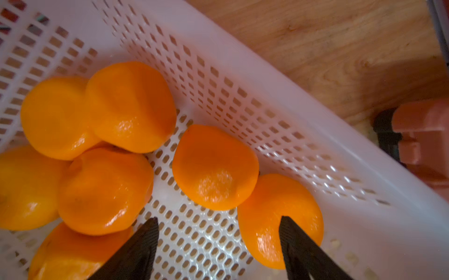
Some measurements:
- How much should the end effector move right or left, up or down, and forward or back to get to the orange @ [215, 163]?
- Should be 0.004 meters left, 0.019 meters up and 0.033 meters forward.
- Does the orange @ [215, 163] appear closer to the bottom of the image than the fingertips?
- No.
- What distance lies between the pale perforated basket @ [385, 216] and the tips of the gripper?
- 0.107 meters from the fingertips.
